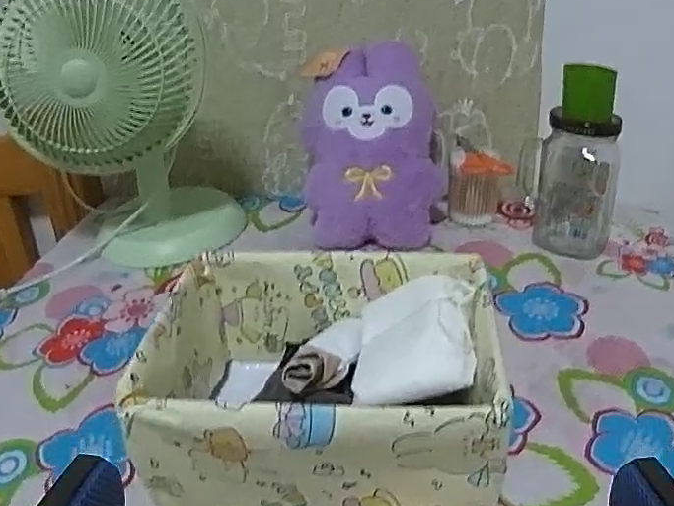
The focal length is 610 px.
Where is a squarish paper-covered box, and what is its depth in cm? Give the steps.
Position in the image: (345, 467)
Endpoints: (117, 393), (509, 390)
Size in the image = √((509 - 117)² + (393 - 390)²) = 392 px
True size ≈ 19.5 cm
Distance from the camera = focal length · true size / size in the image = 610 · 19.5 / 392 = 30.3 cm
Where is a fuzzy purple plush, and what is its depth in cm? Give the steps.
Position in the image: (367, 124)
Endpoints: (306, 149), (431, 143)
Size in the image = √((431 - 306)² + (149 - 143)²) = 125 px
True size ≈ 12.8 cm
Distance from the camera = focal length · true size / size in the image = 610 · 12.8 / 125 = 62.5 cm
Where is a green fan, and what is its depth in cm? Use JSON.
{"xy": [93, 66], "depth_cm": 45.2}
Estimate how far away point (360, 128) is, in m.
0.589
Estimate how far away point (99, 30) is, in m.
0.441
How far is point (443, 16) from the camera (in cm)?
61.7
